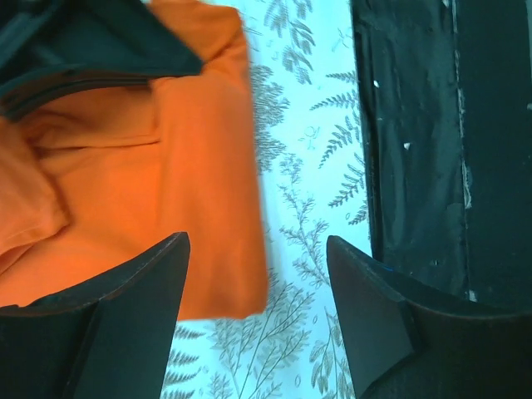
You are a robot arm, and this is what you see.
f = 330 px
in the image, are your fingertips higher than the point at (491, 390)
yes
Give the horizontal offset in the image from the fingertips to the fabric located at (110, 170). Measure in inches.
4.1 in left
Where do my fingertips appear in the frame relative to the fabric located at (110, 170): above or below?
below
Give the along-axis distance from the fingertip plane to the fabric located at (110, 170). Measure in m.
0.081 m
